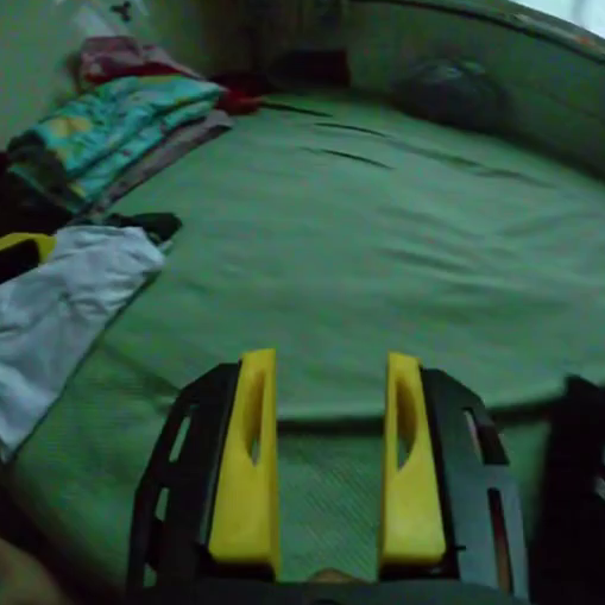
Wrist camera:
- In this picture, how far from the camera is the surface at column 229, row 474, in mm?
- 70 mm
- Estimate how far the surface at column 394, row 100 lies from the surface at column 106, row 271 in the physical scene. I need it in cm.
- 111.4 cm
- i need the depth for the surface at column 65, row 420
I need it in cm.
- 32.5 cm
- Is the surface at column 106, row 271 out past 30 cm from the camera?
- Yes
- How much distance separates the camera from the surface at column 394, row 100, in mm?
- 1087 mm
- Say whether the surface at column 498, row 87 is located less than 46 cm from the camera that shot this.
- No
